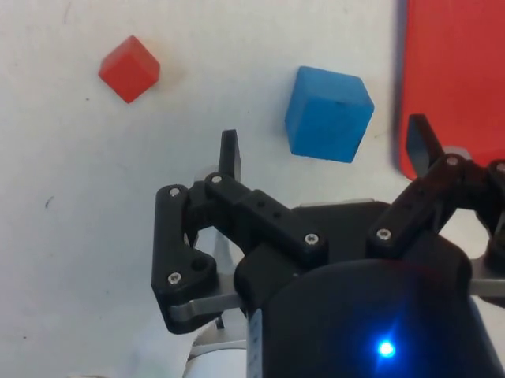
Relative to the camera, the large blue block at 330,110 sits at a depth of 33 cm.
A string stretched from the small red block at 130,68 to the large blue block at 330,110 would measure 14 cm.
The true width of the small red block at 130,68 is 4 cm.
